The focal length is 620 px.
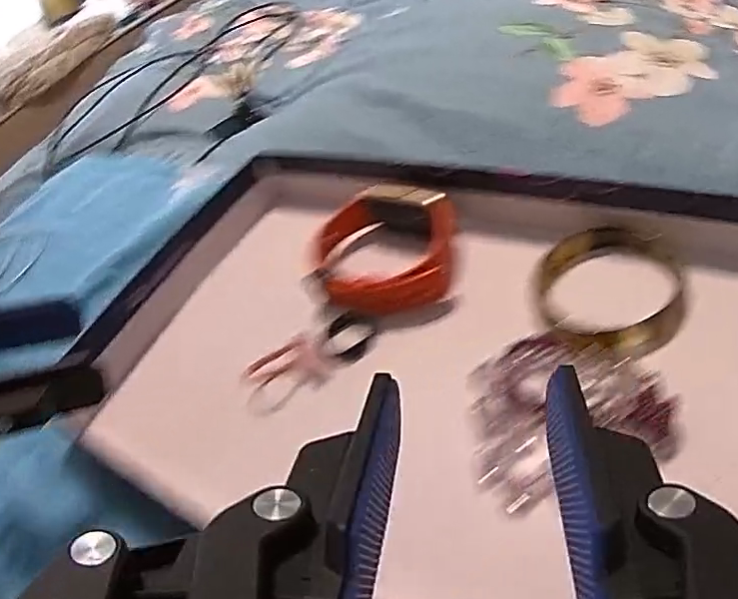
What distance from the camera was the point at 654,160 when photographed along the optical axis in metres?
0.385

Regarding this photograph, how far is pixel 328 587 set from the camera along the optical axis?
73 millimetres

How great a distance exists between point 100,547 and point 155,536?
0.166 m

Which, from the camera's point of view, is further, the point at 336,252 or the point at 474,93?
the point at 474,93

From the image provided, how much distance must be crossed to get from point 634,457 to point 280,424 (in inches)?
6.81

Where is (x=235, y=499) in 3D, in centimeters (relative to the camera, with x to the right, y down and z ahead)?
(-5.3, 7.6, 22.3)

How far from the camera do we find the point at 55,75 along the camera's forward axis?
6.242 feet

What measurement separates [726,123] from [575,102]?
119 mm

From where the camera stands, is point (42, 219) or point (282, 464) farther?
point (42, 219)

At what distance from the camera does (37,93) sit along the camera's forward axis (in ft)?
6.129

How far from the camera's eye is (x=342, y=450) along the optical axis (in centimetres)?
10.0

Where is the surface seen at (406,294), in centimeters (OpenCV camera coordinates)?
(1.6, -0.2, 25.5)

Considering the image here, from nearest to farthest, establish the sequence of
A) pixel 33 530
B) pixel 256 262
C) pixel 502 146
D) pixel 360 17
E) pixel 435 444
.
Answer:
pixel 435 444
pixel 33 530
pixel 256 262
pixel 502 146
pixel 360 17

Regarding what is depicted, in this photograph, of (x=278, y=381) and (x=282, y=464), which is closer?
(x=282, y=464)

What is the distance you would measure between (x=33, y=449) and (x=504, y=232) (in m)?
0.261

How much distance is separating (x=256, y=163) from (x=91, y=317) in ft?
0.435

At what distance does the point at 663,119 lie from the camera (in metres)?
0.400

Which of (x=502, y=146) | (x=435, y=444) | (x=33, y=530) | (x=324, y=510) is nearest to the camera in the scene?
(x=324, y=510)

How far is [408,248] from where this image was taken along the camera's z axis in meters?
0.291

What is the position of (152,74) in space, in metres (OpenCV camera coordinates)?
(-0.365, -0.353, 0.911)

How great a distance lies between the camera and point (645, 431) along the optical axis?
17.9 centimetres

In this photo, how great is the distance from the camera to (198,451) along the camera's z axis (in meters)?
0.245

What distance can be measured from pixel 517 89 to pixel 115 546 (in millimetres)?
466
